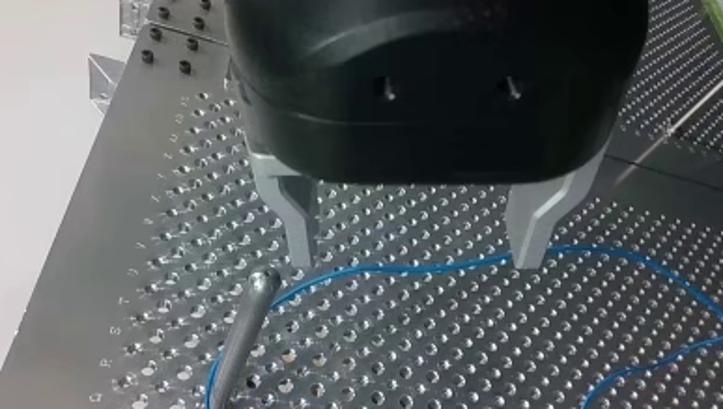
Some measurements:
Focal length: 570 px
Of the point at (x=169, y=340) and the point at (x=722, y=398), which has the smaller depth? the point at (x=169, y=340)
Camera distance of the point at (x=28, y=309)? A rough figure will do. roughly 33cm
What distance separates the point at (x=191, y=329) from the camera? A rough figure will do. roughly 35cm
